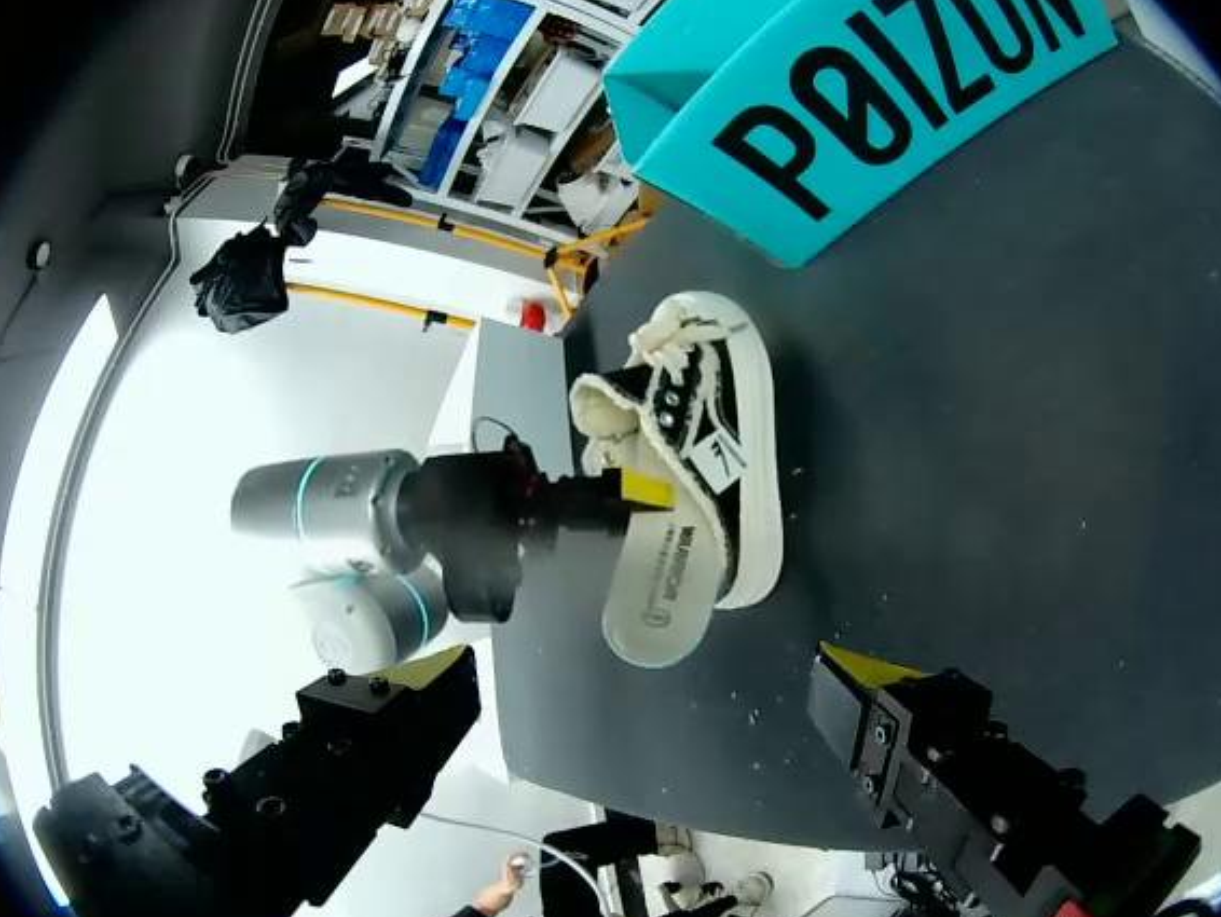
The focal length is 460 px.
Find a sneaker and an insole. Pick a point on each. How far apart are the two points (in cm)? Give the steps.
Sneaker: at (684, 415), depth ≈ 28.9 cm
Insole: at (671, 566), depth ≈ 28.2 cm
Gap in the image plane ≈ 9.6 cm
Depth gap = 28.9 - 28.2 = 0.7 cm
Straight-line distance = √(gap in the image plane² + depth gap²) = √(9.6² + 0.7²) = 9.6 cm
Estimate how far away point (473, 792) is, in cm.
138.6
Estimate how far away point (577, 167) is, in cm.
190.0
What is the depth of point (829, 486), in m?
0.275
